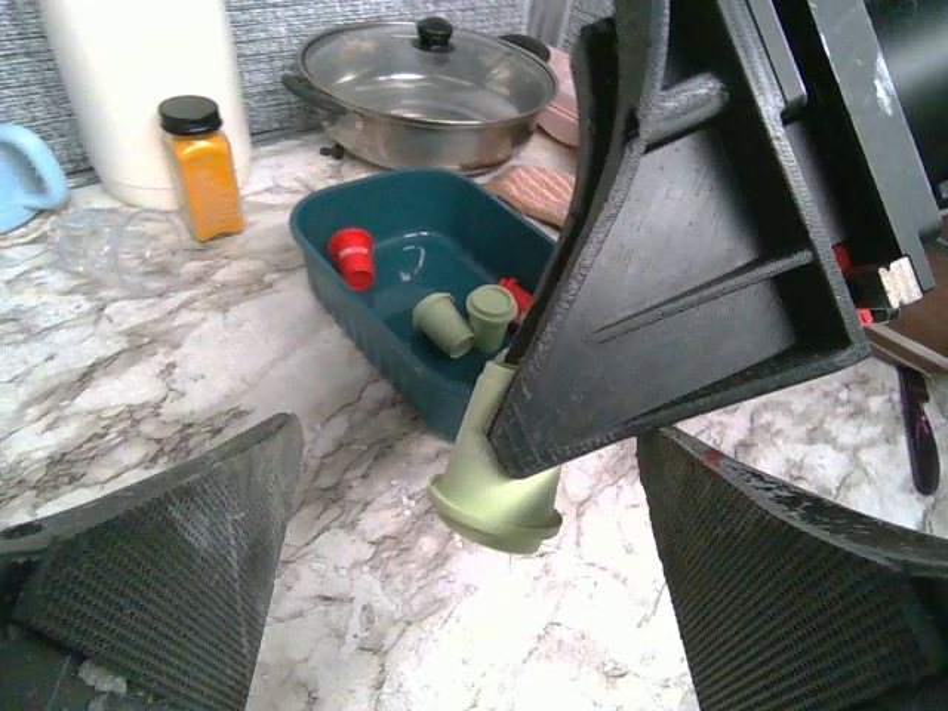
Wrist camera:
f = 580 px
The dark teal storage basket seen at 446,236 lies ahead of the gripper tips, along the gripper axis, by 33.5 cm.
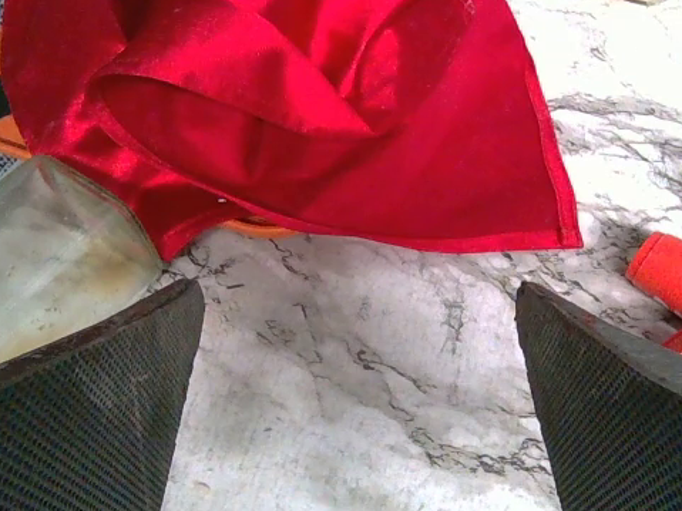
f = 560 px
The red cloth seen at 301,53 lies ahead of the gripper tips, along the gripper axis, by 11.4 cm.
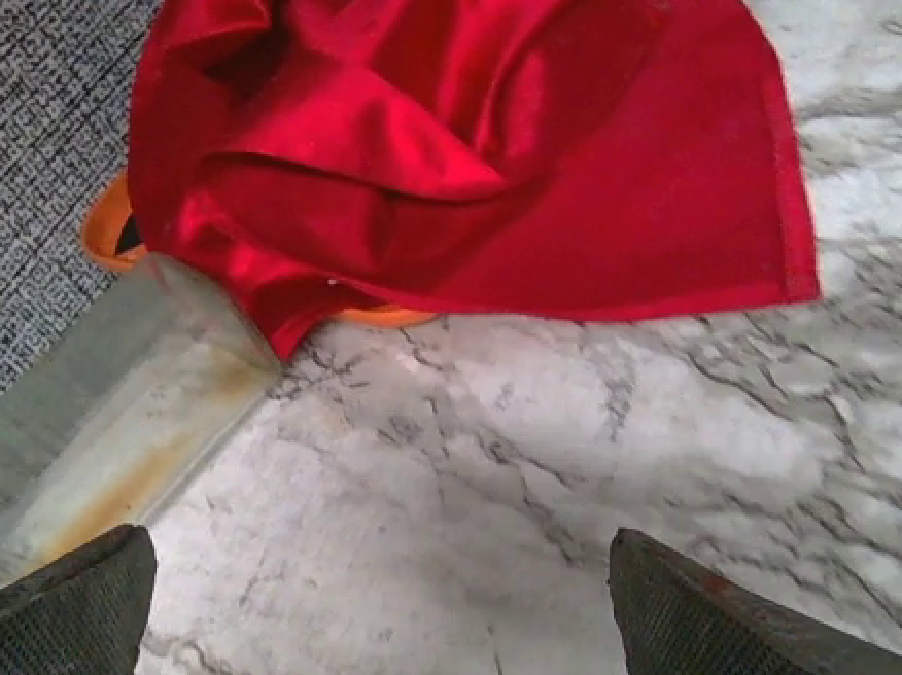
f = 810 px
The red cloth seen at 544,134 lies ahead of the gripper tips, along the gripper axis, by 18.0 cm.
